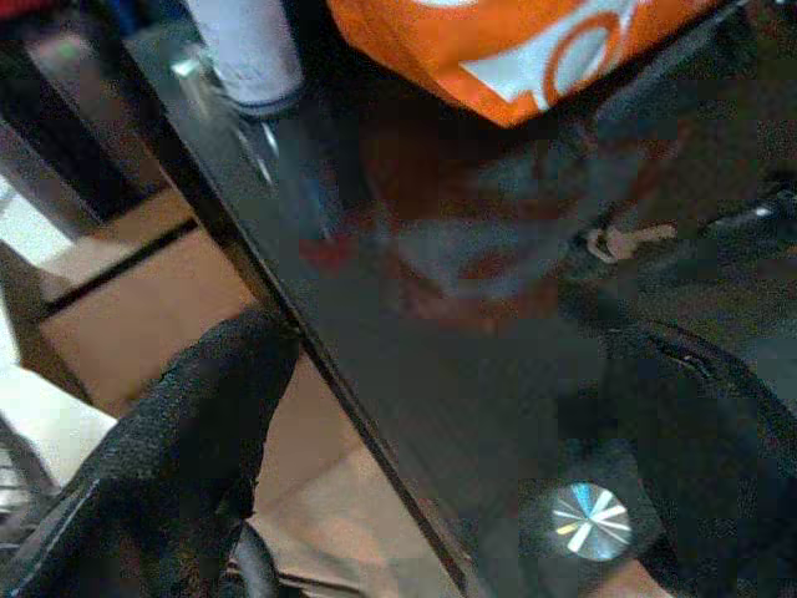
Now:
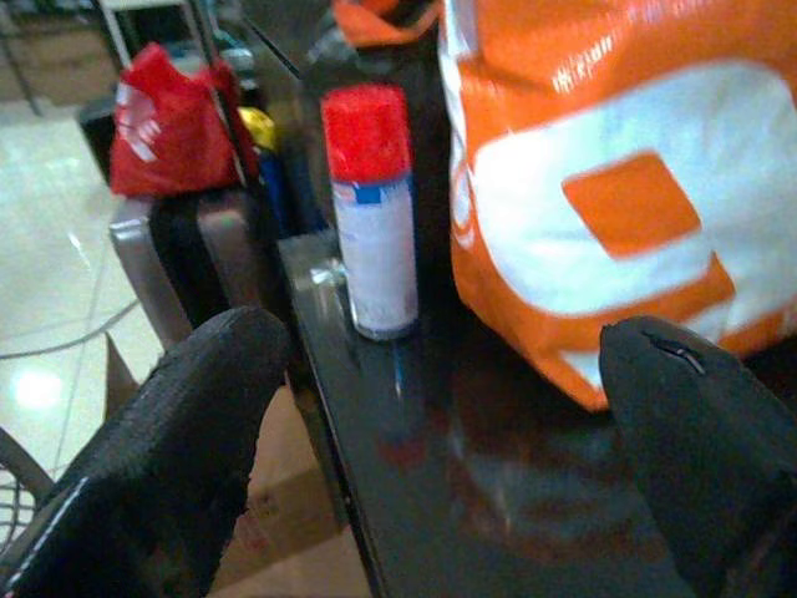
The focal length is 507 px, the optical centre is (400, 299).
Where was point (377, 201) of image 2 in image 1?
out of view
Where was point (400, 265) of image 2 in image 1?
[261, 6]
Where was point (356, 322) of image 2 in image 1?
[235, 101]
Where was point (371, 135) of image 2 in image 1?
out of view
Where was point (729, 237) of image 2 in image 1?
out of view
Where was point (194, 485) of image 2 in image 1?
on the gripper
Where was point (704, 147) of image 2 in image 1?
out of view
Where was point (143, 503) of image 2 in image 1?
on the gripper
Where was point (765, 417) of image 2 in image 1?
on the gripper
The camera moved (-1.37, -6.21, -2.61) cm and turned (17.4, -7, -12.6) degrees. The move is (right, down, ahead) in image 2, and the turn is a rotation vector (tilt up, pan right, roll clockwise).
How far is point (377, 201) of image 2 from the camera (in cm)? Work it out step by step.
Same point in image 1: out of view, so can't triangulate
Depth by eye ≈ 33.8 cm
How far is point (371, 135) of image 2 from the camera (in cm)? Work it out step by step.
Same point in image 1: out of view, so can't triangulate
Depth by eye ≈ 31.6 cm
